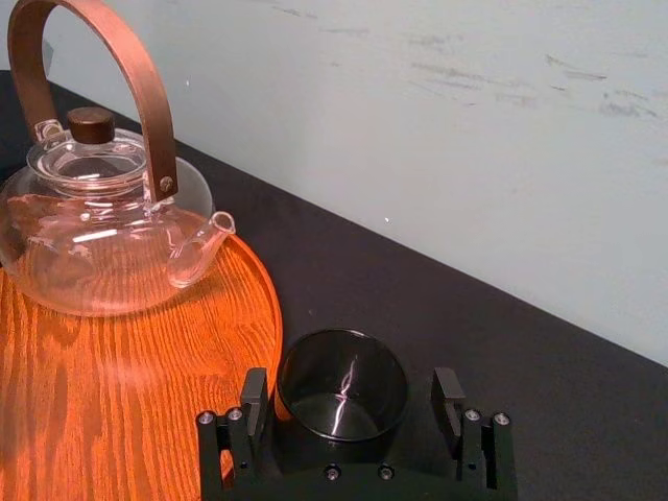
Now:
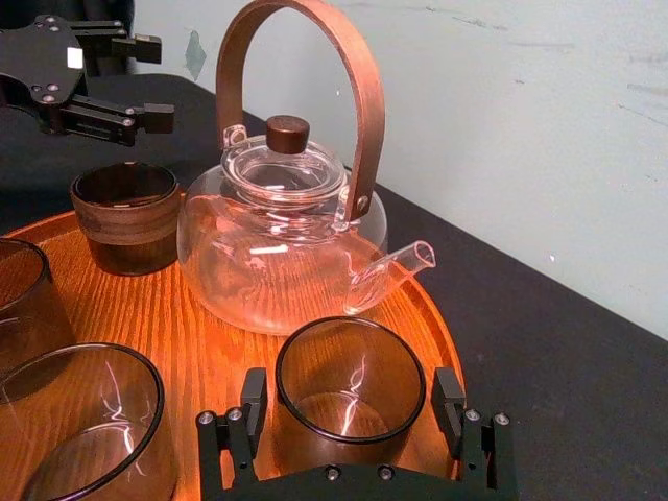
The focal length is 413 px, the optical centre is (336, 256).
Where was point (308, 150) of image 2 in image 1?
[117, 139]
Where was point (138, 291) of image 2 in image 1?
out of view
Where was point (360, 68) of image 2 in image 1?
[130, 59]
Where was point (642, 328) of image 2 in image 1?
[456, 270]
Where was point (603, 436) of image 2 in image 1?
[407, 360]
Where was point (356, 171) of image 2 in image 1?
[150, 155]
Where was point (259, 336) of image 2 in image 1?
[96, 320]
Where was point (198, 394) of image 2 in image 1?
[26, 380]
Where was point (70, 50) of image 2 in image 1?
out of view
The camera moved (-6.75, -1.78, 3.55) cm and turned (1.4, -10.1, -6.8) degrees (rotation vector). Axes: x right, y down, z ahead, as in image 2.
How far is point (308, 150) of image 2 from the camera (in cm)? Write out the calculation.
Same point in image 1: (117, 139)
Lens distortion: small
With the camera's turn undone = (117, 139) rotated by (-1.4, 10.1, 6.8) degrees = (217, 138)
Shift in x = 217 − 308 = -91 px
Pixels from centre = 217 − 336 = -119 px
Depth = (focal length × move right − pixels from centre × move ahead) / shift = (413 × (-6.75) − (-119) × 3.55) / (-91) = (-2787.75 − (-422.45)) / (-91) = -2365.3 / (-91) = 26.0 cm
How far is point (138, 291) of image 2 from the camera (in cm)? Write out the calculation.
Same point in image 1: out of view, so can't triangulate
Depth ≈ 29.3 cm
